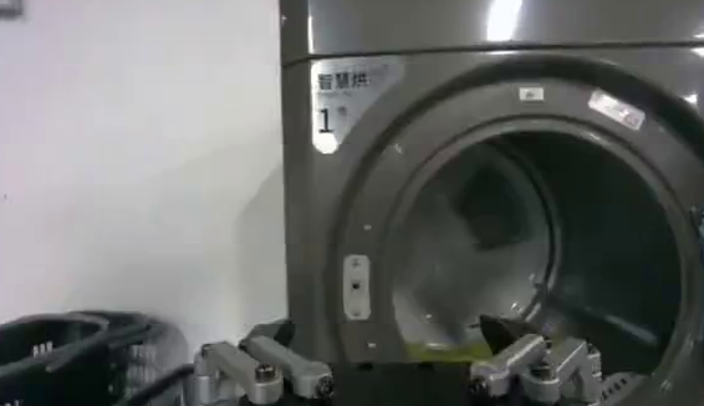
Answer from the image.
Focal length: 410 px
- Seen from the camera, which is farther off, the spot at pixel column 122, row 106 or the spot at pixel column 164, row 392?
- The spot at pixel column 122, row 106
- which is nearer, the spot at pixel column 355, row 237 or the spot at pixel column 254, row 308
- The spot at pixel column 355, row 237
- Which object, the spot at pixel column 3, row 255 or the dryer at column 464, row 15, has more distance to the camera?
- The spot at pixel column 3, row 255
- Report the point-to-point distance between the dryer at column 464, row 15 and the spot at pixel column 122, row 106. Answer in meters. Round it.
- 0.19 metres
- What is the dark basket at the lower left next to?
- The white wall
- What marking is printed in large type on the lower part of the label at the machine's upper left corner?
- A large dark number 1 is printed there.
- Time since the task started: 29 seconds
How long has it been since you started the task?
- It has been 29 seconds since I started the task.
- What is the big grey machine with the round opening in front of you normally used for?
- Drying laundry
